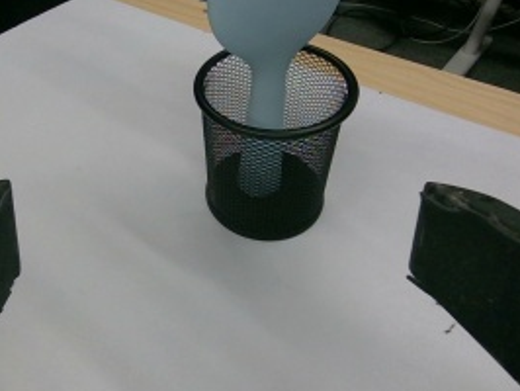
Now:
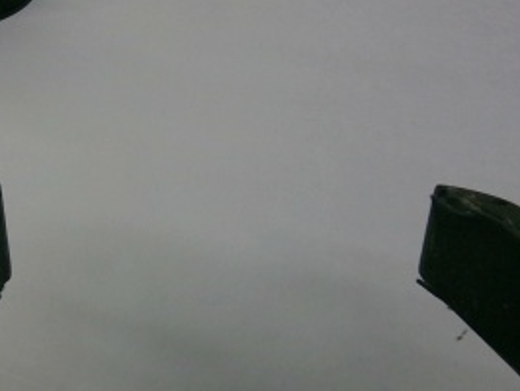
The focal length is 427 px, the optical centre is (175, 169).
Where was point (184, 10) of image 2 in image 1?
hidden
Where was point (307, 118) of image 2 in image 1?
out of view
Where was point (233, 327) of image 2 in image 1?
out of view
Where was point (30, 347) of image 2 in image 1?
out of view
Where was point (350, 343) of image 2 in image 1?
out of view
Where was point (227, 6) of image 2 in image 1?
out of view
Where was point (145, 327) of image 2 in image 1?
out of view
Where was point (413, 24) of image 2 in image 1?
out of view
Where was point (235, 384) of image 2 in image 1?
out of view
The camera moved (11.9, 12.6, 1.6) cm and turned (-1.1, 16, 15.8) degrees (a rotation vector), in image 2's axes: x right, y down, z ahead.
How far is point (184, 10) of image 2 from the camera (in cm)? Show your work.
Same point in image 1: hidden, so can't triangulate
Depth ~ 27.0 cm
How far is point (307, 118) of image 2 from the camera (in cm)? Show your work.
Same point in image 1: out of view, so can't triangulate
Depth ~ 19.9 cm
